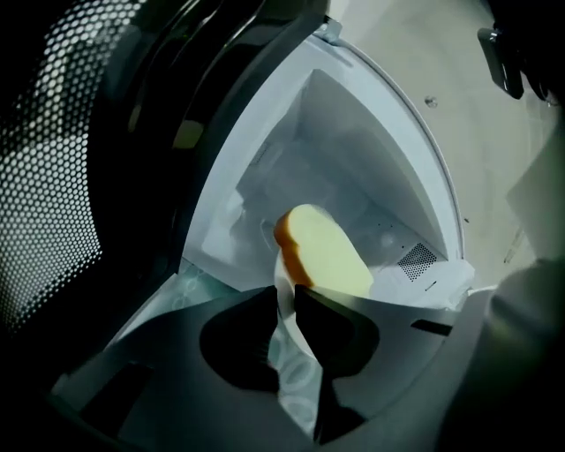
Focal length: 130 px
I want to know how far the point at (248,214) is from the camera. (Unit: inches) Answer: It's 8.5 inches away.
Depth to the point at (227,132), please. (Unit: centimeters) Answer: The camera is 6.2 centimeters from the point at (227,132).
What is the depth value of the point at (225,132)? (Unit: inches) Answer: Depth: 2.4 inches.
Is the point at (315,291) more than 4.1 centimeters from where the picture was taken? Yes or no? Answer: yes
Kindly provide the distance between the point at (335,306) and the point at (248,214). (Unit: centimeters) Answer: Around 18.6 centimeters.
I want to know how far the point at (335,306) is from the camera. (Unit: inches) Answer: It's 2.4 inches away.
